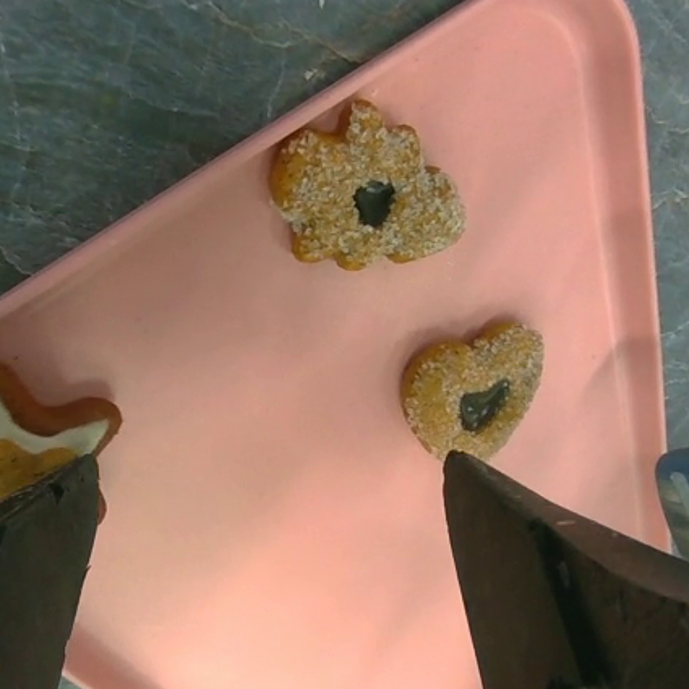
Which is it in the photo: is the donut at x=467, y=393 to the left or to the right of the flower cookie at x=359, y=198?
right
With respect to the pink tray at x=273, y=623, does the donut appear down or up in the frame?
up
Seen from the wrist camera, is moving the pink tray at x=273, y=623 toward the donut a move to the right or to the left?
right
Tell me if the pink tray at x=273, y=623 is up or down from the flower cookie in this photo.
down
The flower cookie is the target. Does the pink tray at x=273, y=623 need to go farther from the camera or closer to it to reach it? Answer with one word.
closer
